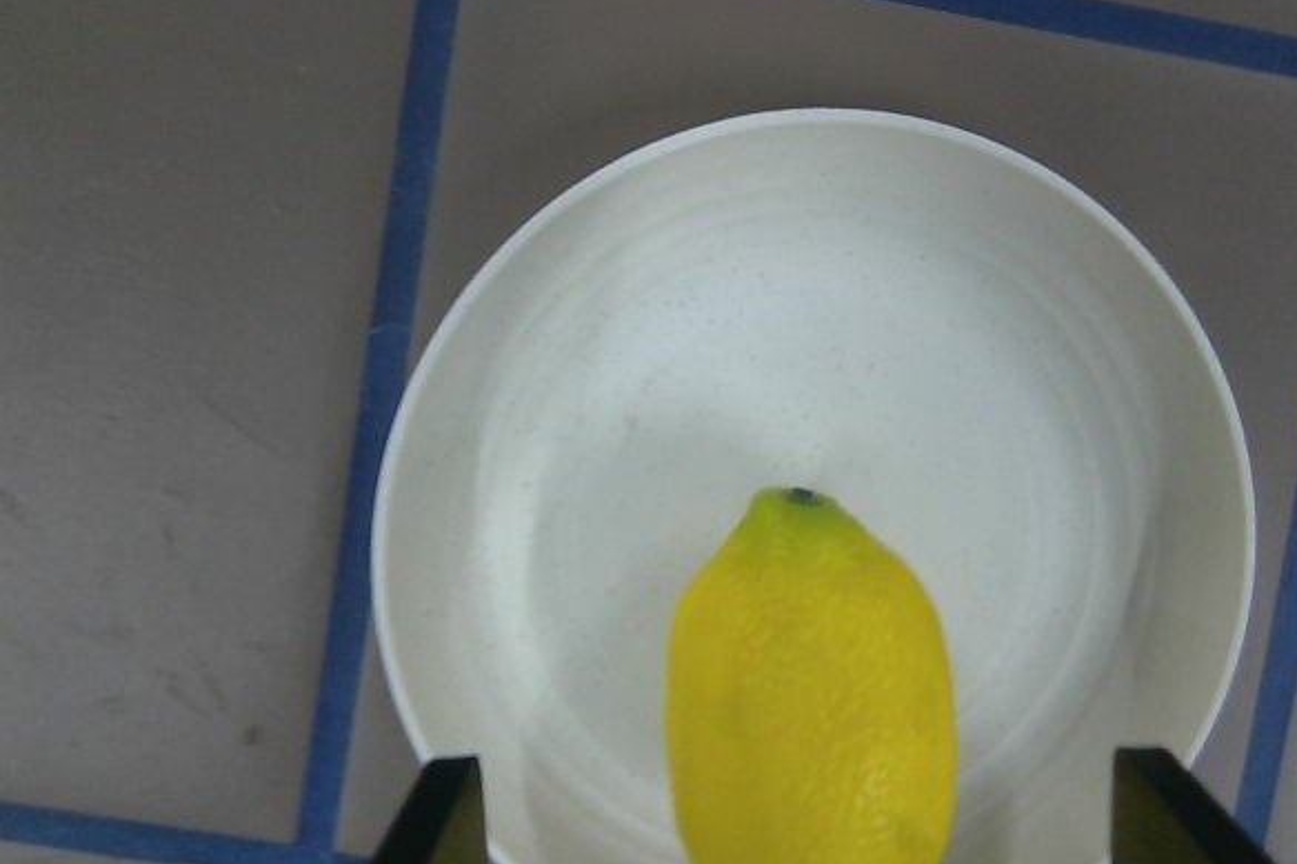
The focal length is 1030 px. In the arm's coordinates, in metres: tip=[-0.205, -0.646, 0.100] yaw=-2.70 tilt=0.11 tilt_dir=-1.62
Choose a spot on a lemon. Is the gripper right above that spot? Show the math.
Lemon: pixel (811, 738)
Going straight down, the gripper lands at: (769, 708)
Offset right in the picture: about 0.006 m
Offset up in the picture: about -0.005 m
Picture right, in the arm's axes = (cos(yaw), sin(yaw)) = (cos(-2.70), sin(-2.70)) = (-0.904, -0.427)
Picture up, in the arm's axes = (-sin(yaw), cos(yaw)) = (0.427, -0.904)
Move = offset right * picture right + offset up * picture up = 0.006 * (-0.904, -0.427) + (-0.005) * (0.427, -0.904) = (-0.008, 0.002) m
Target = tip + move = (-0.205, -0.646) + (-0.008, 0.002) = (-0.213, -0.644) m
Length of the move = sqrt((-0.008)^2 + 0.002^2) = 0.008 m
Lined up (within 0.02 m)? 0.008 < 0.02, so yes
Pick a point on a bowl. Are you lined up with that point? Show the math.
Bowl: pixel (871, 309)
Going straight down, the gripper lands at: (769, 708)
Offset right in the picture: about 0.032 m
Offset up in the picture: about 0.079 m
Picture right, in the arm's axes = (cos(yaw), sin(yaw)) = (cos(-2.70), sin(-2.70)) = (-0.904, -0.427)
Picture up, in the arm's axes = (-sin(yaw), cos(yaw)) = (0.427, -0.904)
Move = offset right * picture right + offset up * picture up = 0.032 * (-0.904, -0.427) + 0.079 * (0.427, -0.904) = (0.005, -0.085) m
Target = tip + move = (-0.205, -0.646) + (0.005, -0.085) = (-0.200, -0.731) m
Length of the move = sqrt(0.005^2 + (-0.085)^2) = 0.085 m
Lined up (within 0.02 m)? 0.085 >= 0.02, so no
